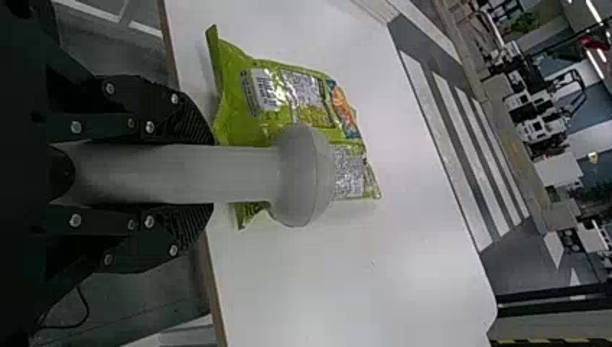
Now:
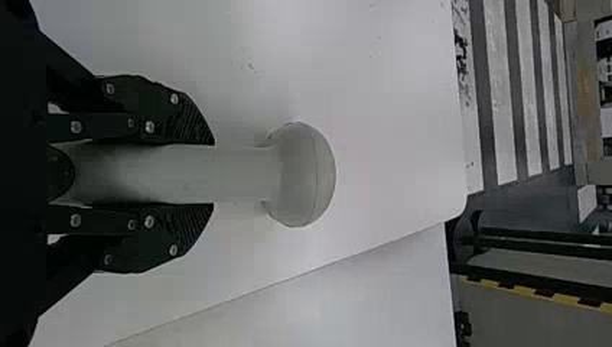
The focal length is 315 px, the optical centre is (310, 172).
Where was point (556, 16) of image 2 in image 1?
[473, 99]
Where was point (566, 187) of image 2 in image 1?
[534, 237]
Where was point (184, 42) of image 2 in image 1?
[349, 265]
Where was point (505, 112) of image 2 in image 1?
[463, 184]
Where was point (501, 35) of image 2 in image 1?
[440, 123]
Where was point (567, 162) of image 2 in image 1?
[526, 215]
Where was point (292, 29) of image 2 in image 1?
[383, 227]
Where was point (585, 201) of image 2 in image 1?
[553, 247]
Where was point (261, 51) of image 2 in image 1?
[377, 250]
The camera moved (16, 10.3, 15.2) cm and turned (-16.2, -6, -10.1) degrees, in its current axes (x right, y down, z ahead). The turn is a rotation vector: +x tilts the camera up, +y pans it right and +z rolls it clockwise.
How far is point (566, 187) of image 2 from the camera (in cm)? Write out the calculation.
Match in image 1: (534, 237)
Lens distortion: small
Corrected for the turn = (534, 237) rotated by (16.2, 6, 10.1) degrees = (570, 192)
Disparity in y = 192 - 187 = 5 px, too small to triangulate
Depth ~ 459.4 cm
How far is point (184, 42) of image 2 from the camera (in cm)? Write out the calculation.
Match in image 1: (349, 265)
Lens distortion: small
Corrected for the turn = (349, 265) rotated by (16.2, 6, 10.1) degrees = (372, 182)
Disparity in x = 372 - 184 = 188 px
Pixels from centre = 372 - 310 = 62 px
Depth = (focal length * move right - pixels from centre * move ahead) / disparity = (315 * 16 - 62 * 15.2) / 188 = (5040 - 942.4) / 188 = 4097.6 / 188 = 21.8 cm
